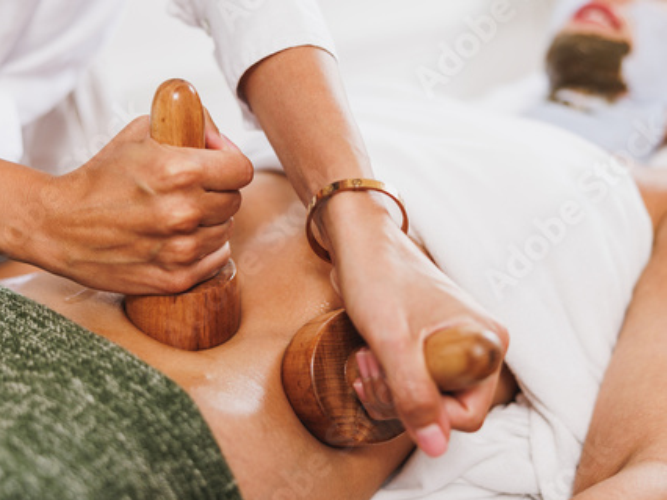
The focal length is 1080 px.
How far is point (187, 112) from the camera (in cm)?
64.3
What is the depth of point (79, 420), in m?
0.577
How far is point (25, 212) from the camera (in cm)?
67.2
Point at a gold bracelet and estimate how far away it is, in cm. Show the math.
Pixel: (342, 188)
Edges: (306, 224), (392, 188)
Size in the image = sqrt((392 - 306)^2 + (224 - 188)^2) = 93 px
True size ≈ 5.8 cm
Depth = focal length * true size / size in the image = 1080 * 5.8 / 93 = 67.4 cm
